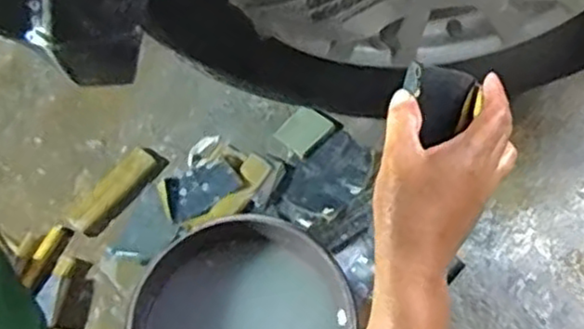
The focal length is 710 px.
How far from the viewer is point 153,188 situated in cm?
102.7

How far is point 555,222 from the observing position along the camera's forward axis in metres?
1.022

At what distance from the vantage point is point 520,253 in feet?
3.282

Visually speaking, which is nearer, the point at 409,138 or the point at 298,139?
the point at 409,138

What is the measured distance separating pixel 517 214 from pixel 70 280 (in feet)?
2.087

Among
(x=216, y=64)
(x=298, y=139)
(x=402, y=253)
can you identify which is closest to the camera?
(x=402, y=253)

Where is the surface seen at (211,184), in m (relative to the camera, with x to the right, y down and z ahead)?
(-0.116, 0.028, 1.026)

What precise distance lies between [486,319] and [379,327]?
533mm

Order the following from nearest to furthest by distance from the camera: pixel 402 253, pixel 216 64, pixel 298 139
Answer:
pixel 402 253, pixel 216 64, pixel 298 139

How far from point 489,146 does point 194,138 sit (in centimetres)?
64.1

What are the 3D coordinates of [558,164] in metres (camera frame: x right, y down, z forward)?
(0.402, -0.001, 1.063)

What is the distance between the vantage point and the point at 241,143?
3.492 feet

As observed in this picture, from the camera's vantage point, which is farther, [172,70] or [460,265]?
[172,70]

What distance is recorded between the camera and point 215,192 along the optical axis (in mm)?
1020

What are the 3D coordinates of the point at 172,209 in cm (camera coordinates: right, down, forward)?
(-17.0, 6.3, 101.2)

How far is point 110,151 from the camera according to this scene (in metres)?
1.065

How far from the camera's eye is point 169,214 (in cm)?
100.9

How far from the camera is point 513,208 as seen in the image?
103.0 cm

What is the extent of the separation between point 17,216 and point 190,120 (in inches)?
11.25

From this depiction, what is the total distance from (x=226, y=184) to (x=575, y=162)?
0.526 m

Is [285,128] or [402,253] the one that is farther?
[285,128]

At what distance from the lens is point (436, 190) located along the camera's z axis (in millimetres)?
480

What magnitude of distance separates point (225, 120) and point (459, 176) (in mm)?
645
